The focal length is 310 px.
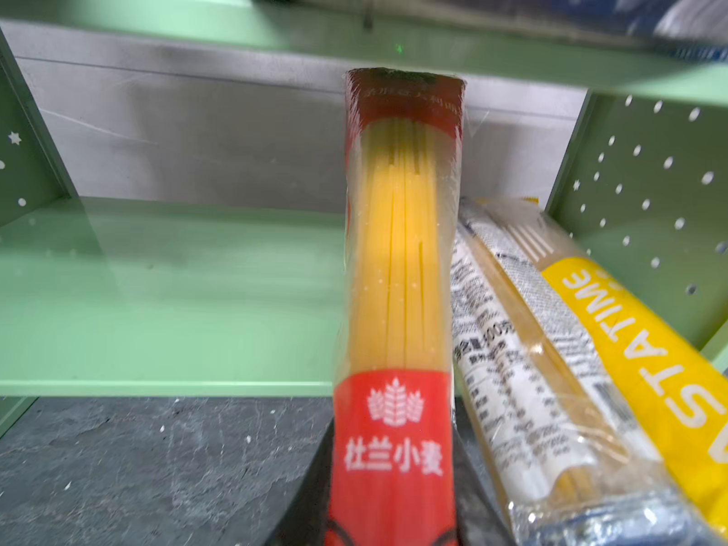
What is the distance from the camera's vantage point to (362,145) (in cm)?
12.1

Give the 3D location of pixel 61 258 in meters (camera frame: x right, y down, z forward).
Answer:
(-0.216, -0.010, 0.241)

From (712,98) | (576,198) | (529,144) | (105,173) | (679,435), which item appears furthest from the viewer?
(105,173)

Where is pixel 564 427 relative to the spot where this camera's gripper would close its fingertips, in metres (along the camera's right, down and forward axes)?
(0.071, 0.010, 0.020)

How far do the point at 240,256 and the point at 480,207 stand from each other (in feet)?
0.713

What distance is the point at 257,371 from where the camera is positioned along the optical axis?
0.174 metres

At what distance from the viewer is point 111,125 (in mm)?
389

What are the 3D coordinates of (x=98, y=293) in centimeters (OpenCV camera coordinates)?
(-17.0, 1.2, 21.5)

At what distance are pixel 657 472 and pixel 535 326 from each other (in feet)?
0.217

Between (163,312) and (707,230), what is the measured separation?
343mm

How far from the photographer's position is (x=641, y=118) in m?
0.216

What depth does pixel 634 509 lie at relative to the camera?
9.5 cm

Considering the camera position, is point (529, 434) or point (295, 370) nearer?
point (529, 434)

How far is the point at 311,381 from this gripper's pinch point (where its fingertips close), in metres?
0.081

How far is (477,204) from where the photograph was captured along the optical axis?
293 millimetres

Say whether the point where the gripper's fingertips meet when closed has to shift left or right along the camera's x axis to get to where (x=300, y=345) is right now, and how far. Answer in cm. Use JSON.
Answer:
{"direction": "left", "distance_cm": 4.5}

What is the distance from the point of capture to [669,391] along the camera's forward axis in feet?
0.412

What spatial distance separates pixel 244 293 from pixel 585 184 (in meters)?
0.314

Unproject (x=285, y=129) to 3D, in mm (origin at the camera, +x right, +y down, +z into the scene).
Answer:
(-96, -167, 383)

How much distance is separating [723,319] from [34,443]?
19.25 inches

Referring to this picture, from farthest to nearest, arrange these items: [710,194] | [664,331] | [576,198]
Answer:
[576,198] → [710,194] → [664,331]

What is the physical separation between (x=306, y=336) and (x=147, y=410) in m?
0.197

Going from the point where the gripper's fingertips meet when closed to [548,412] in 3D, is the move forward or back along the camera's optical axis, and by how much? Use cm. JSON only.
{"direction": "forward", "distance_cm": 2.5}

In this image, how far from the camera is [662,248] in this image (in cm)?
20.0

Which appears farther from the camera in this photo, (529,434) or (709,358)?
(709,358)

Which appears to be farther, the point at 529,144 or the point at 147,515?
the point at 529,144

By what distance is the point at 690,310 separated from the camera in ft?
0.597
